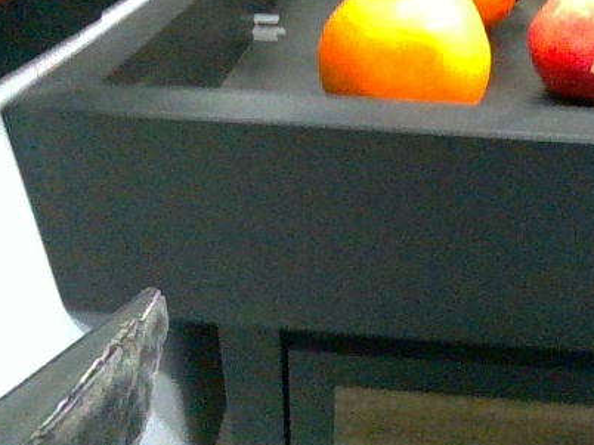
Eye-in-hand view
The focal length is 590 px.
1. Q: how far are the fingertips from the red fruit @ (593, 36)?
0.289 meters
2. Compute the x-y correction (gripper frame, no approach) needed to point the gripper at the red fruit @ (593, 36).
right by 0.132 meters, then down by 0.023 meters
